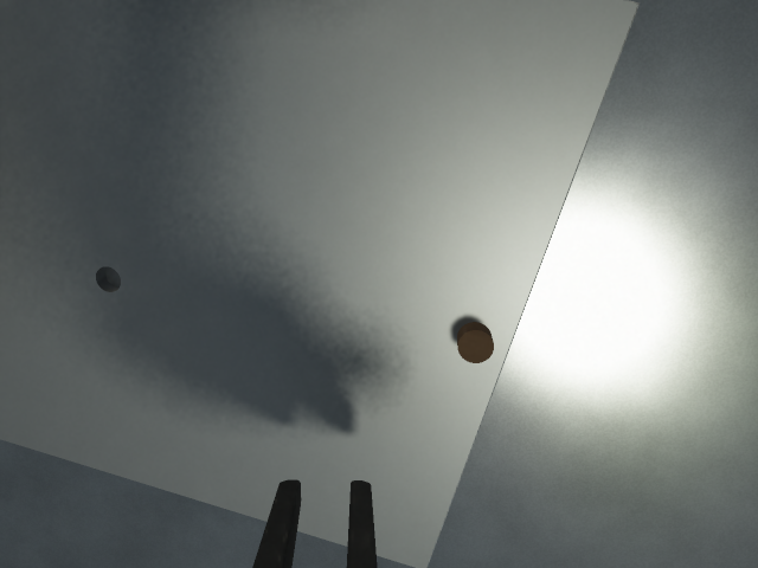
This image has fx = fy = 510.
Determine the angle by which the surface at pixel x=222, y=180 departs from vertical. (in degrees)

90

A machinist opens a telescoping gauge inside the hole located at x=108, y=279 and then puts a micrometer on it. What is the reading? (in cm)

1

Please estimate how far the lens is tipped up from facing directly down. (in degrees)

18

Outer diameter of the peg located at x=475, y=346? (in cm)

1

